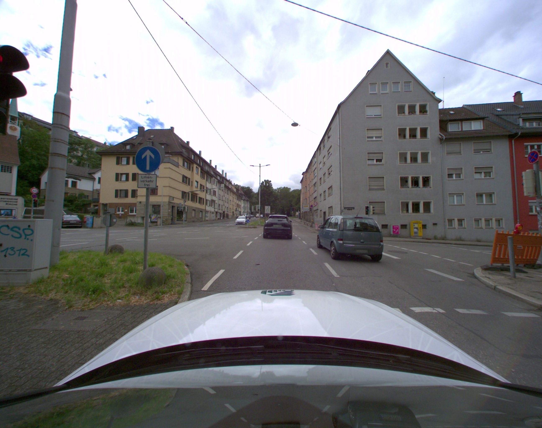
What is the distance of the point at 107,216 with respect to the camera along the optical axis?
255 inches

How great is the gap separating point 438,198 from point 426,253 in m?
16.7

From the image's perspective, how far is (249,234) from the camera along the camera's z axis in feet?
55.6

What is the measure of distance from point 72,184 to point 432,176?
71.0m

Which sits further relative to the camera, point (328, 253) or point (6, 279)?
point (328, 253)

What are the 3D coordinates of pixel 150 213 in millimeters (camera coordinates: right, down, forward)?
(-18381, 164, 29942)

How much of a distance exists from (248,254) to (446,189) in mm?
24190

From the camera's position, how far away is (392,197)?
71.5ft

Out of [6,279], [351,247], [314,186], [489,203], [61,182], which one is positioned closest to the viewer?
[6,279]

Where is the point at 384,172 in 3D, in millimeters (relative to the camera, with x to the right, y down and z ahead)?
(11957, -4377, 22039)

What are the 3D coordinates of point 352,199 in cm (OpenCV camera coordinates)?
(850, -140, 2207)

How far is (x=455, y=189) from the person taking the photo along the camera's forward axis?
21519mm

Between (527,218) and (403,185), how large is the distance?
11728 millimetres

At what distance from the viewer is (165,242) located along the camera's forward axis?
33.7 feet

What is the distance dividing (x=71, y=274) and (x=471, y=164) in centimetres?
3112

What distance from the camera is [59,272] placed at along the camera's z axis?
453cm

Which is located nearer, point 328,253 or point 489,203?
point 328,253

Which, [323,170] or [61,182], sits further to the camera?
[61,182]

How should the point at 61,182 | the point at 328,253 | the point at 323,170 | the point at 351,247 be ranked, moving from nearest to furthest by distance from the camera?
the point at 351,247
the point at 328,253
the point at 323,170
the point at 61,182

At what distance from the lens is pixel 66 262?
5115 mm

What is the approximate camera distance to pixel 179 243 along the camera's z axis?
10.1 m

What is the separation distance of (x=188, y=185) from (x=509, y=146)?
4583 cm

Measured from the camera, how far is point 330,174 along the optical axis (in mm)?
27759
